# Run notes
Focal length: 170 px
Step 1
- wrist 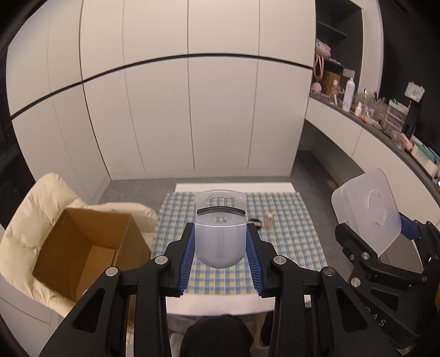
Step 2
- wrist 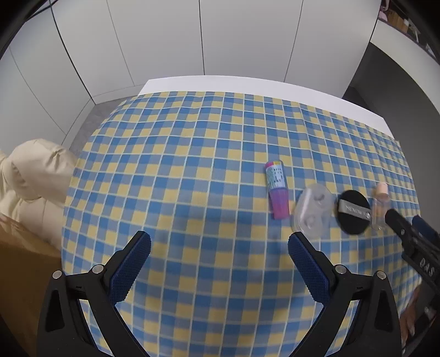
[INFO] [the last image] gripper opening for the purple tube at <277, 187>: 1.9 cm
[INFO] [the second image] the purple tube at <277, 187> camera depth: 15.2 cm
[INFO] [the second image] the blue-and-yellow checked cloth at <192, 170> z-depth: 17.1 cm
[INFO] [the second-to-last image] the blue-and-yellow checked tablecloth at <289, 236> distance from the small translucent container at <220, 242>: 53.2 cm
